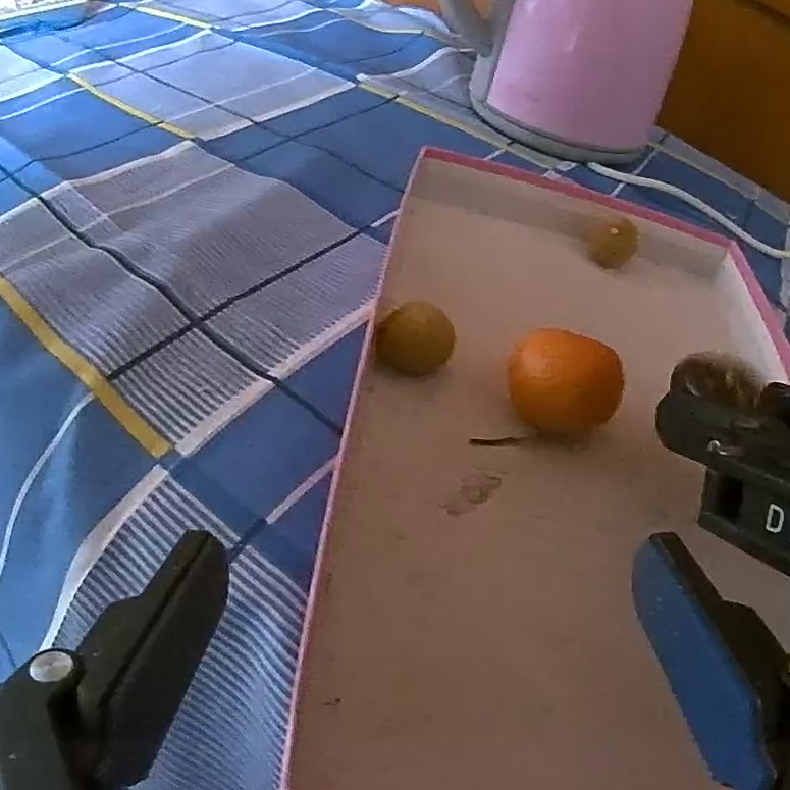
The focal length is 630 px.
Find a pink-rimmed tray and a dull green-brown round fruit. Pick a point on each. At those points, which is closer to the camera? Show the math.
Pink-rimmed tray: at (481, 693), depth ≈ 15.6 cm
Dull green-brown round fruit: at (419, 334), depth ≈ 22.6 cm
Compare the depths: 15.6 < 22.6
Closer to the camera: pink-rimmed tray
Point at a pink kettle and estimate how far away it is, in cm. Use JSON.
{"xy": [577, 45], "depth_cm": 37.3}
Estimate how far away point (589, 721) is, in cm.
15.5
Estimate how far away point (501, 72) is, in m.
0.409
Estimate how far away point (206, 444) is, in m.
0.194
